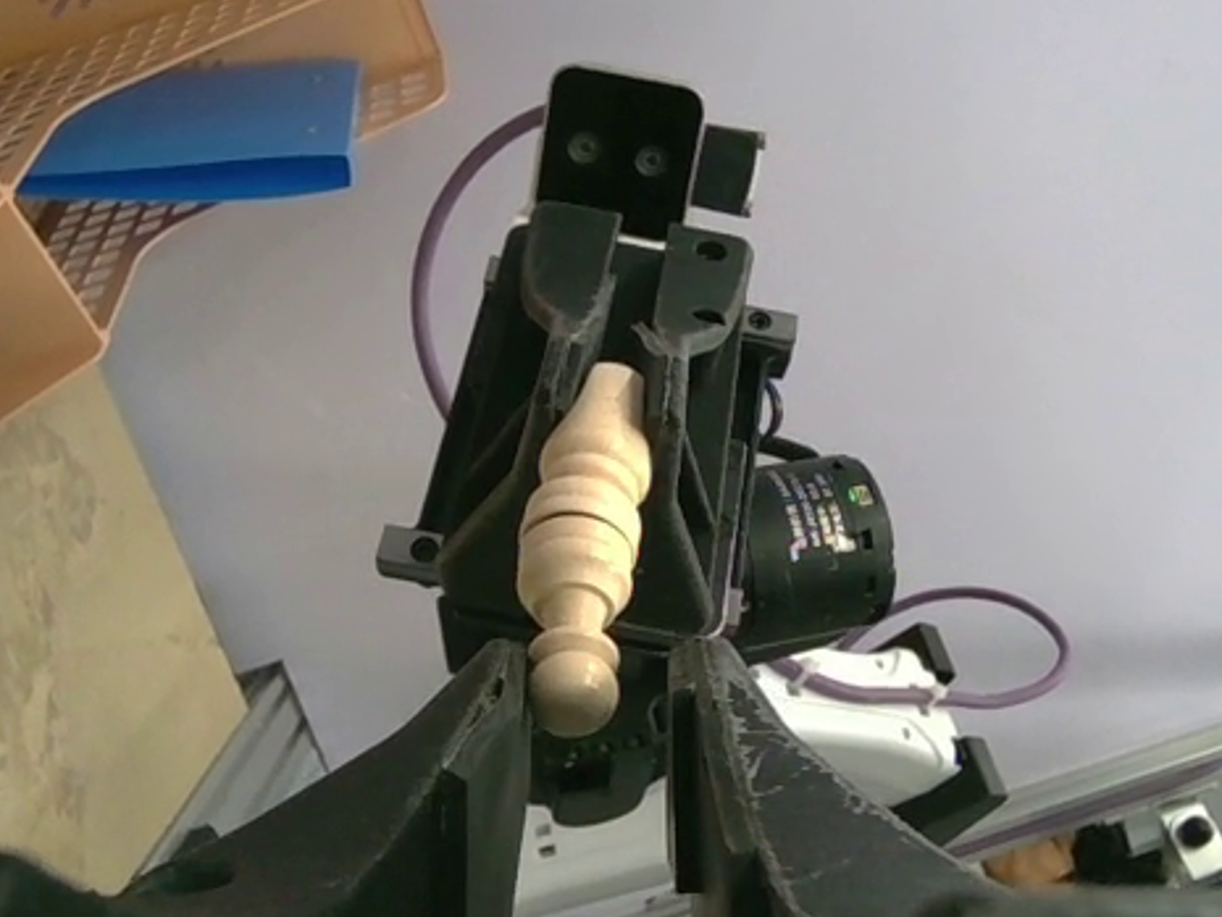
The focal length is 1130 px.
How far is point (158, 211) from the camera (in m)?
0.665
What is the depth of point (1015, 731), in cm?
90.4
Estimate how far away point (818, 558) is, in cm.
33.8
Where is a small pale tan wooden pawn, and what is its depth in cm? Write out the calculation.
Location: (576, 532)
Edge pixels: (521, 540), (635, 557)
Size in pixels = sqrt((635 - 521)^2 + (557 - 540)^2) = 115 px
Real size: about 1.6 cm
Distance from the camera = focal length * real size / size in pixels = 1130 * 1.6 / 115 = 15.7 cm
